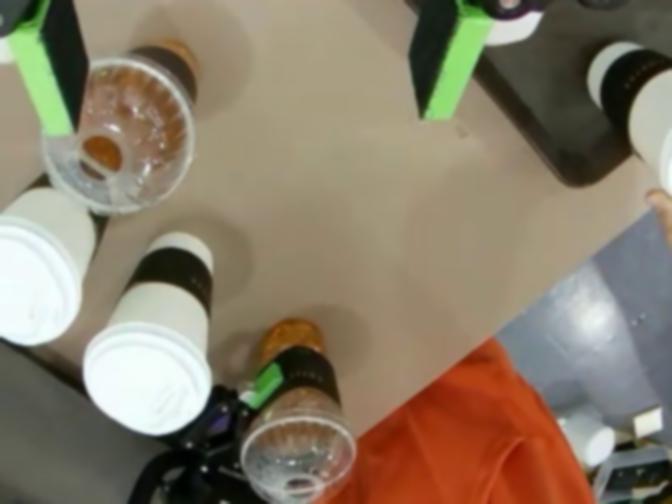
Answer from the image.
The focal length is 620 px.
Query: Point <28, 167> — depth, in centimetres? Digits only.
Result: 48.9
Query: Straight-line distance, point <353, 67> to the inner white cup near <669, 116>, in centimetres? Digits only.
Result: 23.9
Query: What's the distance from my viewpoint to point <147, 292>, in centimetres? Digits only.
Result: 43.4
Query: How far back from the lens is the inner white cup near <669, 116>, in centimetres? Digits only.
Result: 33.2
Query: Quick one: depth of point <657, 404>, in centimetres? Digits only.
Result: 190.8
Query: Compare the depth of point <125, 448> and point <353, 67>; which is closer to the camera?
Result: point <353, 67>
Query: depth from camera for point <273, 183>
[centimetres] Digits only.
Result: 51.0
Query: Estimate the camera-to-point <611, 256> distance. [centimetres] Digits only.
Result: 160.4
